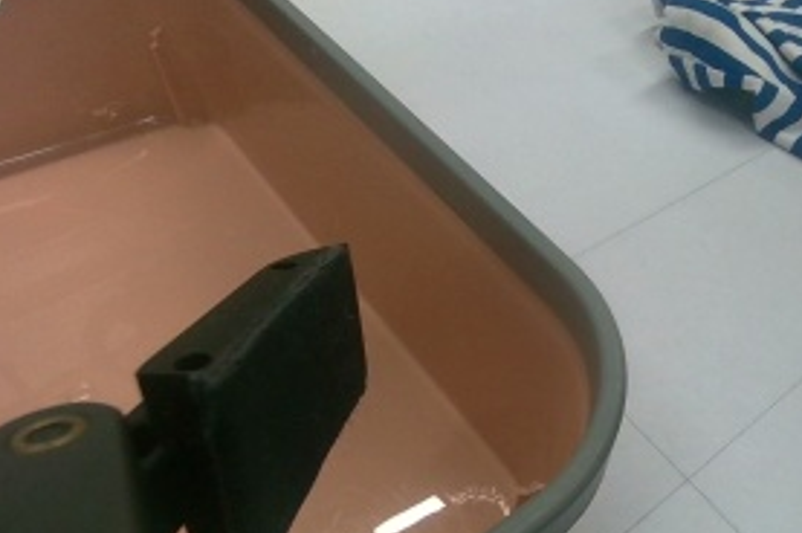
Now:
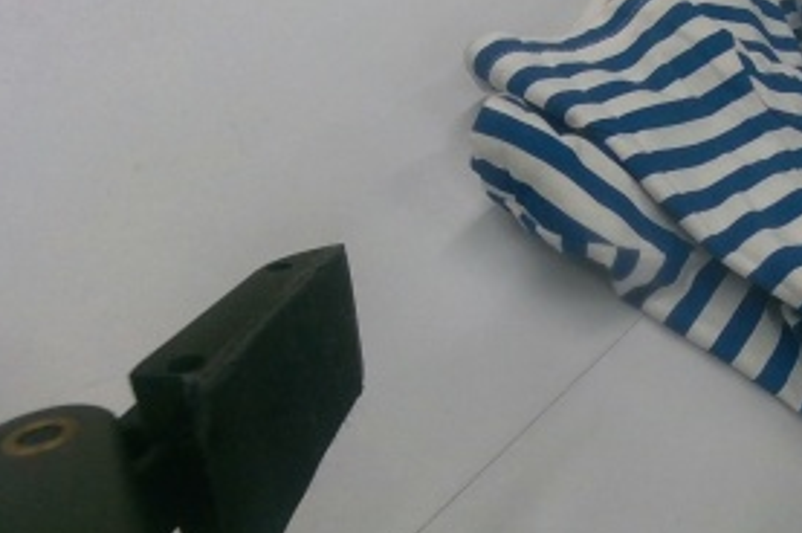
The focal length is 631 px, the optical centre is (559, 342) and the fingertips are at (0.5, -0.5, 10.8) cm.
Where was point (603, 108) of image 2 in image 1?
[753, 8]
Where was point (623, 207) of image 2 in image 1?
[768, 58]
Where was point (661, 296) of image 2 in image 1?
[789, 131]
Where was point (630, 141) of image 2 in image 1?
[771, 24]
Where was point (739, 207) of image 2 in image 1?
out of view
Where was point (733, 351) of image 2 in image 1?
out of view
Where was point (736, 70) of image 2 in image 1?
out of view
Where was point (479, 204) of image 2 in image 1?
[658, 75]
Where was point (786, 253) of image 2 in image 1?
out of view
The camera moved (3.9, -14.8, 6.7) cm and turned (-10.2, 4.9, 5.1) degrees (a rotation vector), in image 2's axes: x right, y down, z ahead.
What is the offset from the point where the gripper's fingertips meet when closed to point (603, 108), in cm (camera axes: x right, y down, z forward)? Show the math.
In image 1: (753, 8)
Lens distortion: small
Corrected for the turn = (753, 8) rotated by (10.2, -4.9, -5.1) degrees = (677, -159)
Shift in y = -159 - 108 = -267 px
Pixels from centre = -159 - 342 = -501 px
Depth = (focal length × move down - pixels from centre × move ahead) / shift = (631 × (-14.8) - (-501) × 6.7) / (-267) = (-9338.8 - (-3356.7)) / (-267) = -5982.1 / (-267) = 22.4 cm
Right of the camera = (x - centre x) × depth / focal length = (603 - 559) × 22.4 / 631 = 1.6 cm
Down from the camera = (y - centre y) × depth / focal length = (108 - 342) × 22.4 / 631 = -8.3 cm
From the fingertips = (right, down, depth) - fingertips = (1.6, -8.3, 22.4) - (0.5, -0.5, 10.8) = (1.1, -7.8, 11.6) cm
Between the fingers? no
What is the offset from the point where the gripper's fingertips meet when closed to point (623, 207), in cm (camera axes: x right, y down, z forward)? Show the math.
In image 1: (768, 58)
Lens distortion: small
Corrected for the turn = (768, 58) rotated by (10.2, -4.9, -5.1) degrees = (695, -99)
Shift in y = -99 - 207 = -306 px
Pixels from centre = -99 - 342 = -441 px
Depth = (focal length × move down - pixels from centre × move ahead) / shift = (631 × (-14.8) - (-441) × 6.7) / (-306) = (-9338.8 - (-2954.7)) / (-306) = -6384.1 / (-306) = 20.9 cm
Right of the camera = (x - centre x) × depth / focal length = (623 - 559) × 20.9 / 631 = 2.1 cm
Down from the camera = (y - centre y) × depth / focal length = (207 - 342) × 20.9 / 631 = -4.5 cm
From the fingertips = (right, down, depth) - fingertips = (2.1, -4.5, 20.9) - (0.5, -0.5, 10.8) = (1.6, -4.0, 10.1) cm
Between the fingers? no
